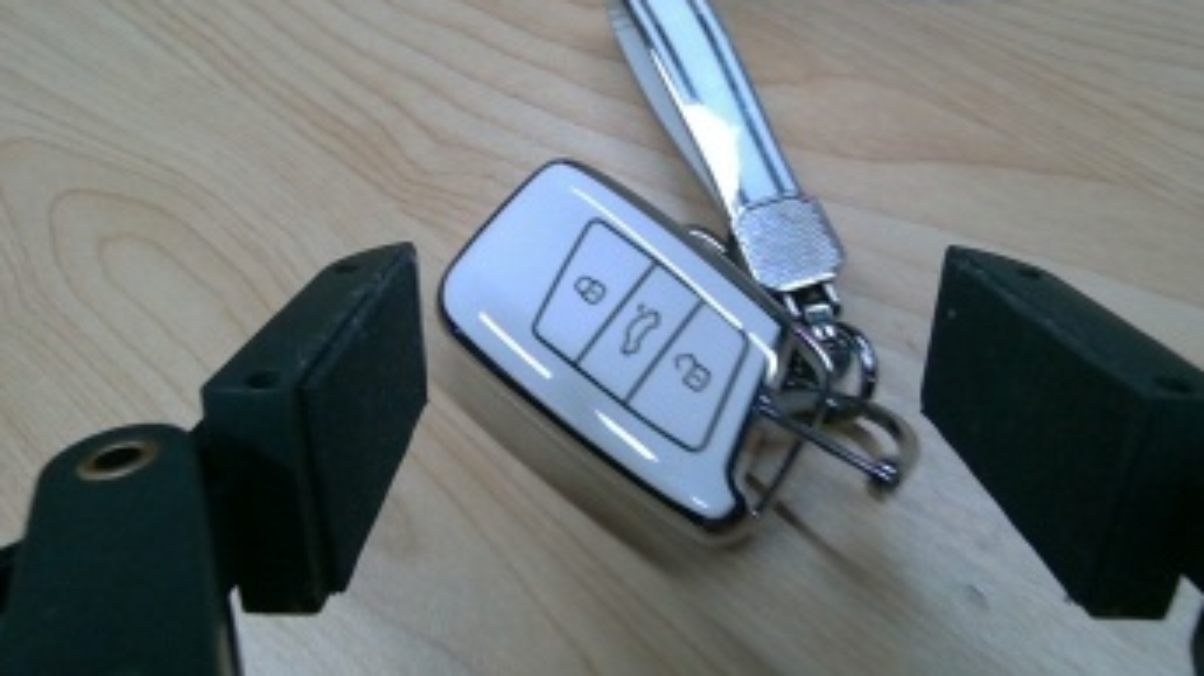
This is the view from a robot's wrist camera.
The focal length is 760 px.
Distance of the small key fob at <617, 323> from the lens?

12.0 centimeters

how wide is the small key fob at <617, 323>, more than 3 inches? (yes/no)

no

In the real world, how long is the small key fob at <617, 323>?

5.6 centimeters

